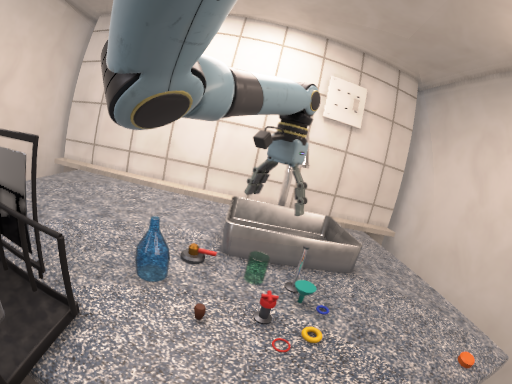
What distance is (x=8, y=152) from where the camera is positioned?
0.977 feet

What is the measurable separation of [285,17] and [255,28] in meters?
0.267

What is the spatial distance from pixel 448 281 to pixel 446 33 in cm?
171.8

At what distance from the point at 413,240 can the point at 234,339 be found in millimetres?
1919

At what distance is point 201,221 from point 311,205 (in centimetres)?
97.7

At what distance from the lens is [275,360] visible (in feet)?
1.359

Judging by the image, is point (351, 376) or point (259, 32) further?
point (259, 32)

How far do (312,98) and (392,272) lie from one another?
1.059 meters

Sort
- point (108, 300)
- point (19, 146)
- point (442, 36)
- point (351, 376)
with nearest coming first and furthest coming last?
1. point (351, 376)
2. point (108, 300)
3. point (442, 36)
4. point (19, 146)

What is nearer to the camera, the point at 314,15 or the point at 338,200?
the point at 314,15

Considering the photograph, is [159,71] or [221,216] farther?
[221,216]

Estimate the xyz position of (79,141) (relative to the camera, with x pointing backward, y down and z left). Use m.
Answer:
(-1.616, -0.466, 1.630)

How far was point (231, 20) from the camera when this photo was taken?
4.879ft

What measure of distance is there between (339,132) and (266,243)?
4.085ft

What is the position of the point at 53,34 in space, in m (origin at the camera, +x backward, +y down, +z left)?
(-1.062, -1.386, 1.781)

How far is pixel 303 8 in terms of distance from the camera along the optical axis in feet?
3.945

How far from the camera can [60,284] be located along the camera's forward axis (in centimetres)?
41.4

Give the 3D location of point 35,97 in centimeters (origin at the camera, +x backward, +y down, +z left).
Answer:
(-117.2, -82.0, 191.3)

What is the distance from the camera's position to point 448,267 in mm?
1197

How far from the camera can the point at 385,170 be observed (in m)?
1.779

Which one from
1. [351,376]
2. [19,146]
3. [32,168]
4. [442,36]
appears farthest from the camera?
[19,146]

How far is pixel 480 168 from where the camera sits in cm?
105.0

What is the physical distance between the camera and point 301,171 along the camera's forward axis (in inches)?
69.12
